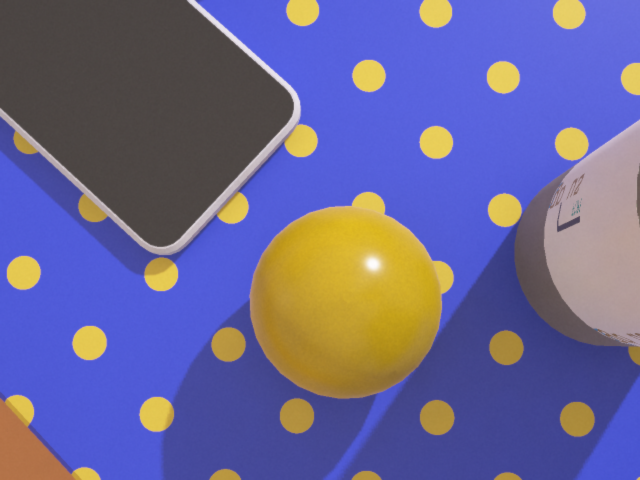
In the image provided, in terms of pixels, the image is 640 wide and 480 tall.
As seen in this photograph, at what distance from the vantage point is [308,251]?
245 mm

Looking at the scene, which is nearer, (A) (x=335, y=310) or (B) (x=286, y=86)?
(A) (x=335, y=310)

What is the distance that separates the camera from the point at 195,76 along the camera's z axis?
294mm

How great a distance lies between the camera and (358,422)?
11.42 inches

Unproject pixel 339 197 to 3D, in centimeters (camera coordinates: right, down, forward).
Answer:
(0.7, -1.4, 29.8)

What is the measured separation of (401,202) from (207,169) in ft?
0.213

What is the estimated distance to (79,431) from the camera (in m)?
0.290

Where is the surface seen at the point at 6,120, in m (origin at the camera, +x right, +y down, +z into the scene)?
(-0.103, -0.039, 0.294)

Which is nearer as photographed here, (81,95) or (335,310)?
(335,310)

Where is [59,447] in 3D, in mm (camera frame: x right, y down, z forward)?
(-84, 67, 289)

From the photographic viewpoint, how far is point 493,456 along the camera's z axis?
289 millimetres

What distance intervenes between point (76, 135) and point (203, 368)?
0.087 metres

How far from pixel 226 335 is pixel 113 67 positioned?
0.096 metres

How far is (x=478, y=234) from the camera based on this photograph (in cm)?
29.7

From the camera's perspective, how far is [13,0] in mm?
297

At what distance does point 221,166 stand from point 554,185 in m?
0.105

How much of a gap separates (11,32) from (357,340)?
158mm

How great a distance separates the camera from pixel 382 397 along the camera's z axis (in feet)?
0.954

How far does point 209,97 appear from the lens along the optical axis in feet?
0.963

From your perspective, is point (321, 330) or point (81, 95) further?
point (81, 95)

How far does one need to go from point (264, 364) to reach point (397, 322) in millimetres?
67
